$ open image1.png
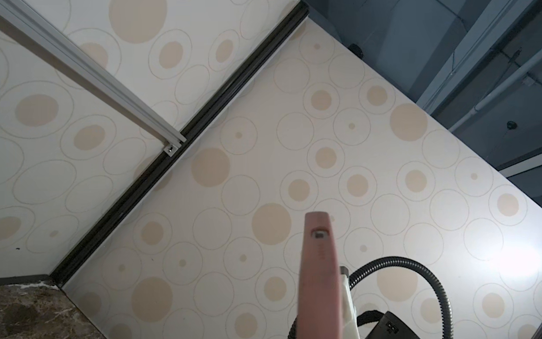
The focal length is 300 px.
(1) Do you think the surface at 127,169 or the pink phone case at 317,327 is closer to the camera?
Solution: pink phone case at 317,327
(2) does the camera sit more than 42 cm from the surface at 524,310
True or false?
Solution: True.
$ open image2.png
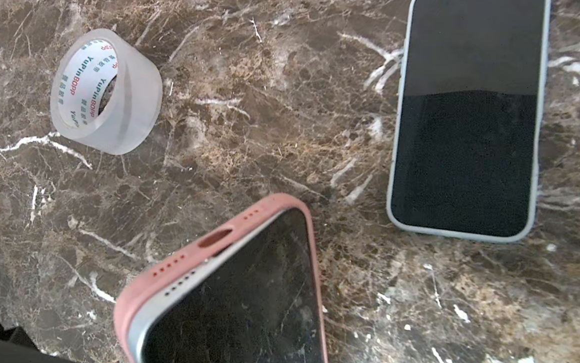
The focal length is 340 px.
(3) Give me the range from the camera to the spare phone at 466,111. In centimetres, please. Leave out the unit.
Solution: 21
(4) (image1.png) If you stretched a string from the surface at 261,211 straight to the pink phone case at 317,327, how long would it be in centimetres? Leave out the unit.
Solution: 74
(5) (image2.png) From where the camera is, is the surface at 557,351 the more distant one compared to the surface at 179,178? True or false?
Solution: False.
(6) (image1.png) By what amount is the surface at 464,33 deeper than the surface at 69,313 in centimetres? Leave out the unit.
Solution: 203
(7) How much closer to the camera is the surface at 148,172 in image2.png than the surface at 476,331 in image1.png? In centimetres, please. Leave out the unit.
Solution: 35
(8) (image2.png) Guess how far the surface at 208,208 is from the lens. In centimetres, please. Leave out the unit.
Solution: 27
